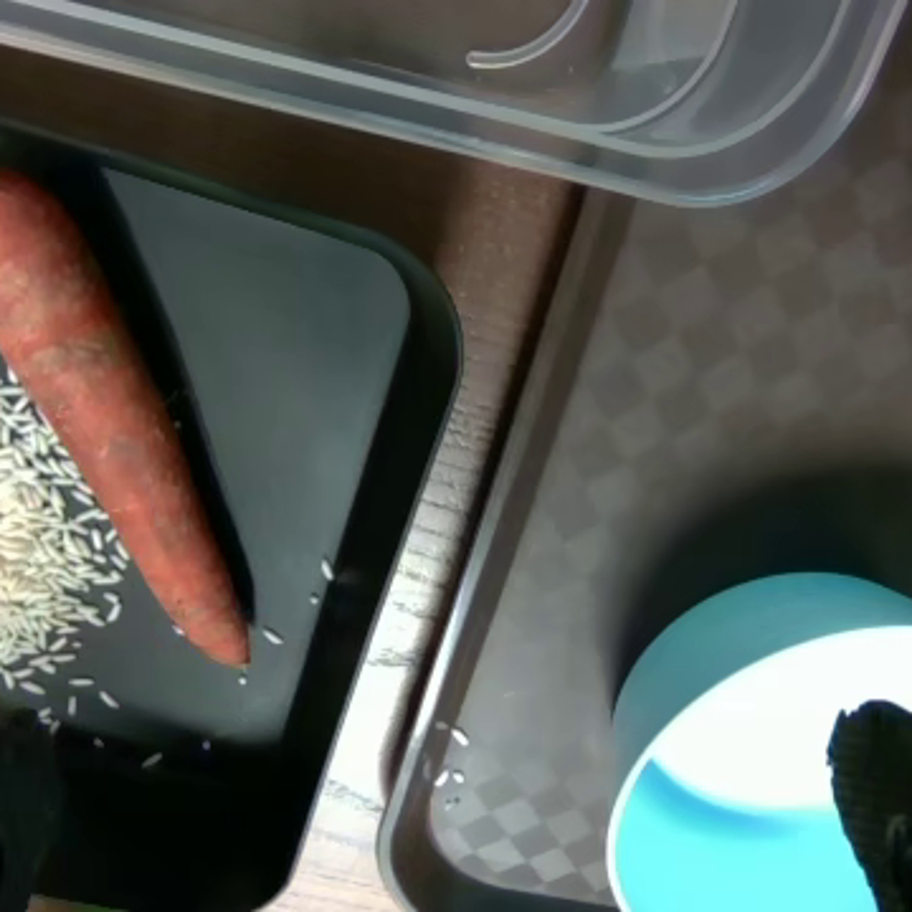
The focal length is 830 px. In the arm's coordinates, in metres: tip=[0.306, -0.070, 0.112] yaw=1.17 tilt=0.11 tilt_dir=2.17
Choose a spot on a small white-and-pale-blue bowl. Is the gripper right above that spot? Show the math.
Small white-and-pale-blue bowl: pixel (806, 644)
Going straight down, the gripper lands at: (409, 438)
Gap right in the image ≈ 0.087 m
Gap up in the image ≈ -0.037 m
Image right, in the arm's axes = (cos(yaw), sin(yaw)) = (cos(1.17), sin(1.17)) = (0.390, 0.921)
Image up, in the arm's axes = (-sin(yaw), cos(yaw)) = (-0.921, 0.390)
Move = gap right × image right + gap up × image up = 0.087 × (0.390, 0.921) + (-0.037) × (-0.921, 0.390) = (0.068, 0.066) m
New position = tip + move = (0.306, -0.070) + (0.068, 0.066) = (0.374, -0.004) m
Distance to move = √(0.068² + 0.066²) = 0.095 m
Lined up (within 0.02 m)? 0.095 ≥ 0.02, so no
